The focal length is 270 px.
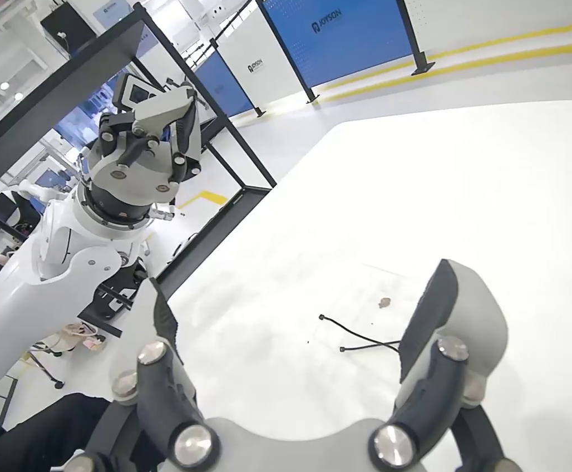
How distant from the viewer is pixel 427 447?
5.6cm

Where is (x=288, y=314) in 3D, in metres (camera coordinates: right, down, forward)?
(0.001, 0.106, 0.346)

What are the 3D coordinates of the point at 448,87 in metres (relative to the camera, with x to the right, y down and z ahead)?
(0.999, -0.918, 1.601)

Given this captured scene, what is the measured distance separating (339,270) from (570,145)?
0.987ft

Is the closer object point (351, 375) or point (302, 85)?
point (351, 375)

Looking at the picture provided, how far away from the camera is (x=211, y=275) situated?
20.45 inches

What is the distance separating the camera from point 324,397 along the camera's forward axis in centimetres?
24.9

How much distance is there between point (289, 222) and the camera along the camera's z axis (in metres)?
0.49

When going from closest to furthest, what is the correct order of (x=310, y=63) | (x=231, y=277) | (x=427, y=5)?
(x=231, y=277)
(x=427, y=5)
(x=310, y=63)

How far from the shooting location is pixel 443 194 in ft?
1.08

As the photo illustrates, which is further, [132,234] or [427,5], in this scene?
[427,5]

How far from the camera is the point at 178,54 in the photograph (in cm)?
75.9

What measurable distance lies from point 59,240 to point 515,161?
52.8 centimetres

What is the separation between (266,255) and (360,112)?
194.8 centimetres

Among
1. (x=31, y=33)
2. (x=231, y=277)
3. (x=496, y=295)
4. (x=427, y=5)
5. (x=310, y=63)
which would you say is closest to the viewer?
(x=496, y=295)

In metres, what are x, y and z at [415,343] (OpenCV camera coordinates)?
(0.043, 0.037, 0.085)

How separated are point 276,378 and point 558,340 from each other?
0.26 meters

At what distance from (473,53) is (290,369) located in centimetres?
216.4

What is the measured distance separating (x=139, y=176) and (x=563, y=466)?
375mm

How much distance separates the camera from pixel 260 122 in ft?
11.46

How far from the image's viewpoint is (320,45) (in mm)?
2239

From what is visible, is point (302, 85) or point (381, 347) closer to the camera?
point (381, 347)

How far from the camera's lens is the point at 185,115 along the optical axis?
220 millimetres
